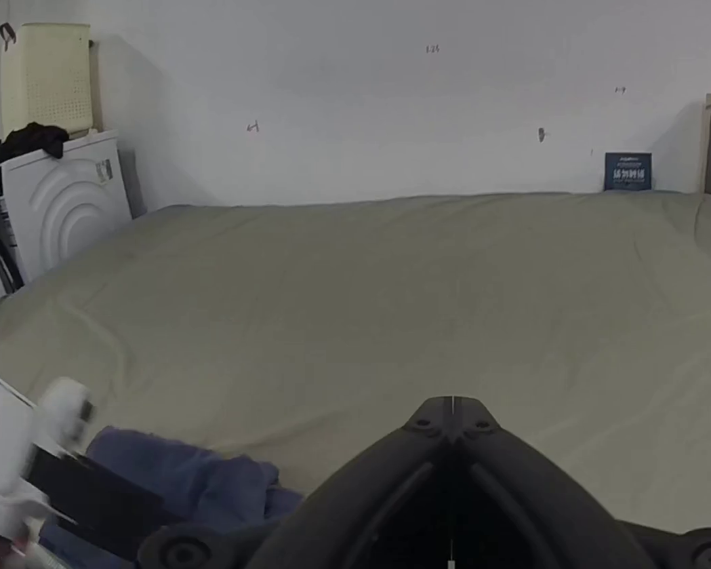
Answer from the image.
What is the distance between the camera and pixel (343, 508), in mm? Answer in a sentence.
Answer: From the lens, pixel (343, 508) is about 66 millimetres away.
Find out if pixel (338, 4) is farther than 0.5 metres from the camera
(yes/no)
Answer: Yes
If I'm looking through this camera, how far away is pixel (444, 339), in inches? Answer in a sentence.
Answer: From the viewpoint of this photo, pixel (444, 339) is 19.0 inches away.
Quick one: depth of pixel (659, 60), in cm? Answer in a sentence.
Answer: Seen from the camera, pixel (659, 60) lies at a depth of 79.7 centimetres.
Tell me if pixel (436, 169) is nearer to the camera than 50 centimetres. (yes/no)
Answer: No
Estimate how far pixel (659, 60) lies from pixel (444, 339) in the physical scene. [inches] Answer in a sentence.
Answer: Pixel (659, 60) lies at a distance from pixel (444, 339) of about 46.1 inches.
